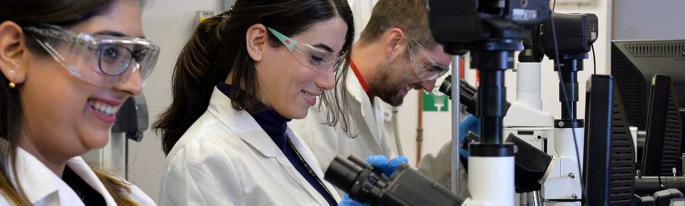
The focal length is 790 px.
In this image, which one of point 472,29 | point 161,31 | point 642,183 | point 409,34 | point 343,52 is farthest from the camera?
point 161,31

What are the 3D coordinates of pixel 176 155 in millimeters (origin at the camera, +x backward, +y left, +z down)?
(-1548, 326, 104)

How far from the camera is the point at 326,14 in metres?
1.72

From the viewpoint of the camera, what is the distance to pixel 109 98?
3.58 ft

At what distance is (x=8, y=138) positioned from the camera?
1.03 meters

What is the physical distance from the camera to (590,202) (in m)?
1.25

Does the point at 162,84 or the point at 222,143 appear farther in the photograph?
the point at 162,84

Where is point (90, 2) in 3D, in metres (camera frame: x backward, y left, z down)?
(-1.05, 0.34, -0.13)

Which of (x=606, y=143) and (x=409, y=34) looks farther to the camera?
(x=409, y=34)

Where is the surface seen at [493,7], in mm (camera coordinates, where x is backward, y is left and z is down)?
(-804, -152, -96)

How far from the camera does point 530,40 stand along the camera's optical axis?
5.79 feet

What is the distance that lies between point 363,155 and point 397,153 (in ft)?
6.27

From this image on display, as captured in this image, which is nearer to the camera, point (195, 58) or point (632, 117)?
point (195, 58)

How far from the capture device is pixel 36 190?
1015 mm

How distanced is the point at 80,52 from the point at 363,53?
1673 mm

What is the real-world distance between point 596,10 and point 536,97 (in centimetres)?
242

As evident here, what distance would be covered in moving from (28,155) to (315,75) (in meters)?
0.77

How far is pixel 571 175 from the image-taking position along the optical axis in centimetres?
164

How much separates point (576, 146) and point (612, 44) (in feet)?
3.98

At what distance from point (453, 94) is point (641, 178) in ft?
1.79

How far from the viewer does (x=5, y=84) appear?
103 cm

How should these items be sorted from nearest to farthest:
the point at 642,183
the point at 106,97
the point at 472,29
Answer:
the point at 472,29
the point at 106,97
the point at 642,183

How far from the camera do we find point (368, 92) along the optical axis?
271 centimetres
